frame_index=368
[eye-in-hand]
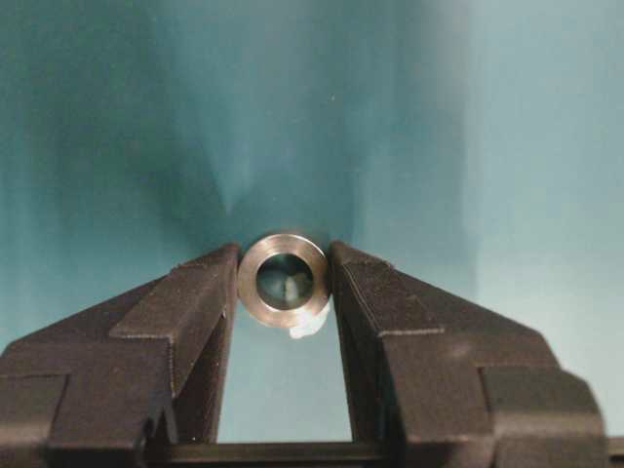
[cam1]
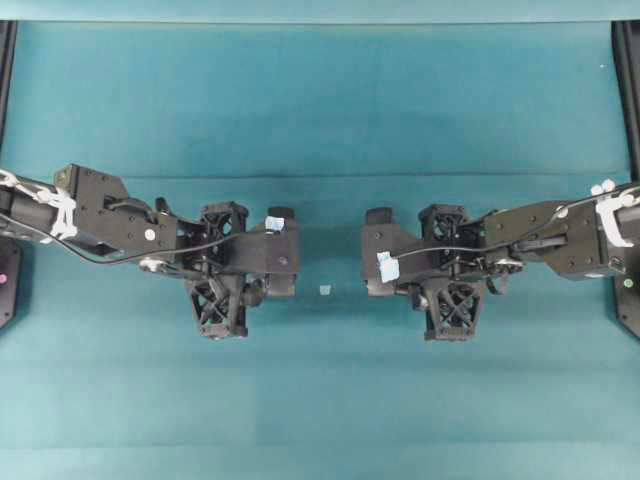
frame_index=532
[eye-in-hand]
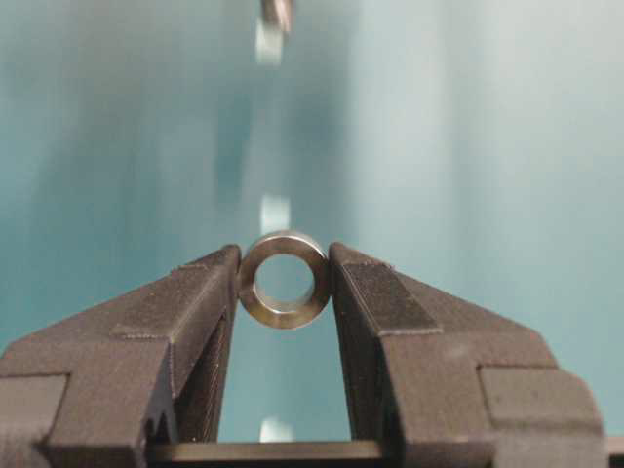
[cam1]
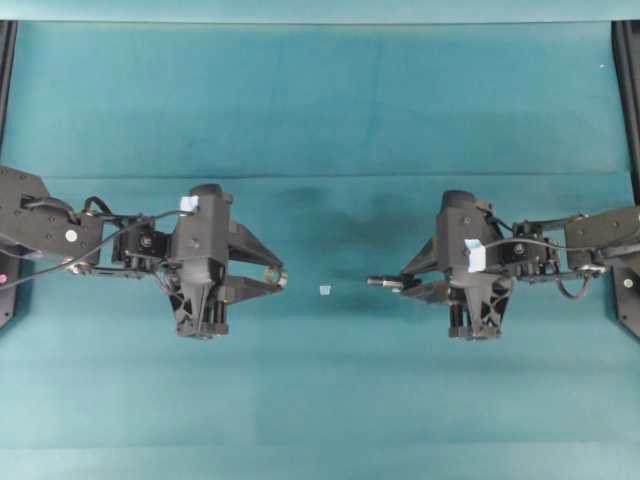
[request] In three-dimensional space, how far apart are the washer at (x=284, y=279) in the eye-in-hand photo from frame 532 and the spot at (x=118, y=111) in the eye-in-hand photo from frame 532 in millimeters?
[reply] ~113 millimetres
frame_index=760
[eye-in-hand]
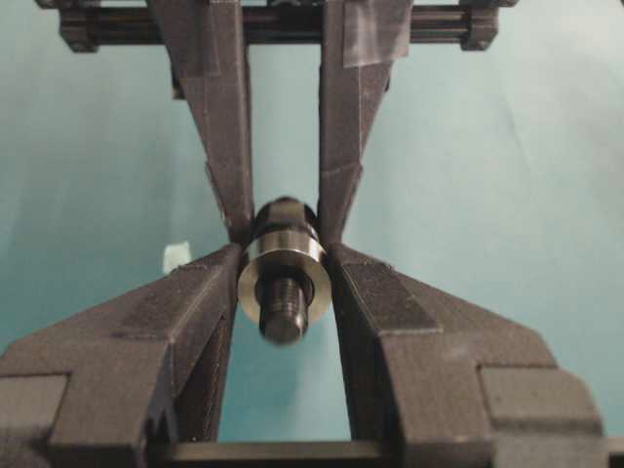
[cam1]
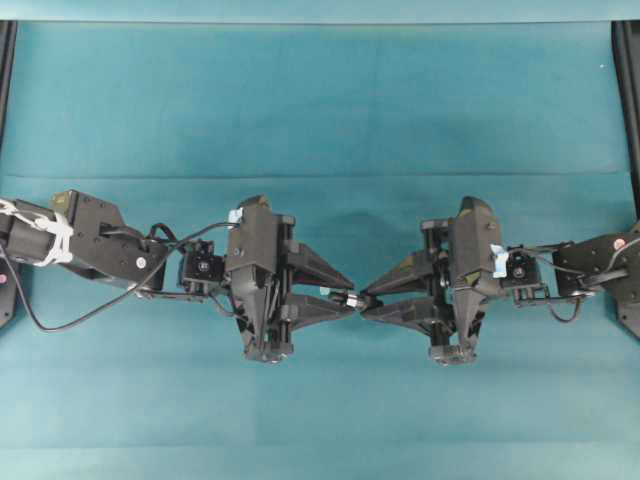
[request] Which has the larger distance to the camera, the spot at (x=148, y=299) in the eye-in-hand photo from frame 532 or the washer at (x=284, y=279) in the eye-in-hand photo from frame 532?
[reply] the washer at (x=284, y=279) in the eye-in-hand photo from frame 532
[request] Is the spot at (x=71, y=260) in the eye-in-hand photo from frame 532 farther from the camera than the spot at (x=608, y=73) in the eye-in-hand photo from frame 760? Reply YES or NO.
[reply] NO
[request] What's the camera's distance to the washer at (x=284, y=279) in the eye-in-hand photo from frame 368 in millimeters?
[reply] ~169 millimetres
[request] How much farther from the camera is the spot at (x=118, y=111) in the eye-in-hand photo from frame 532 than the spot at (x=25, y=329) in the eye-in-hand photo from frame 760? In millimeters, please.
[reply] 46 millimetres
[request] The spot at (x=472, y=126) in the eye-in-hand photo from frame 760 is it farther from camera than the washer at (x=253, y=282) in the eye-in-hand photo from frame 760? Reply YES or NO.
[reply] YES
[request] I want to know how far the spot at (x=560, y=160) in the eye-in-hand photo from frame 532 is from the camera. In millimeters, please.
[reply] ~286 millimetres
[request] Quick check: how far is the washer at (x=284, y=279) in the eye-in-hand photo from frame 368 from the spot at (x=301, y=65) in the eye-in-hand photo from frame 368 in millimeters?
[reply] ~57 millimetres
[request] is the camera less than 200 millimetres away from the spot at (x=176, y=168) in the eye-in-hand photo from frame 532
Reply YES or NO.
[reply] NO
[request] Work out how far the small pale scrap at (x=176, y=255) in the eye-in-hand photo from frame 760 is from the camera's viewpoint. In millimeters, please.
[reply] ~276 millimetres
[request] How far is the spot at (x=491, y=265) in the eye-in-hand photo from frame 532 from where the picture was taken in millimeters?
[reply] ~266 millimetres
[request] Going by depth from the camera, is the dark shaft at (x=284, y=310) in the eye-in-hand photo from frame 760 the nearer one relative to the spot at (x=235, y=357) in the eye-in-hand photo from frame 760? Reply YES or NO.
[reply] YES
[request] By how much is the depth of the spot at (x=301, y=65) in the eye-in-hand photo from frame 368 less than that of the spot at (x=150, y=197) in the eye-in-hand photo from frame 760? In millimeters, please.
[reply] 147 millimetres
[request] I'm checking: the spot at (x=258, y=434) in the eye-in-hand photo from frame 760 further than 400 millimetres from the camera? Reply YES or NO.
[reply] NO
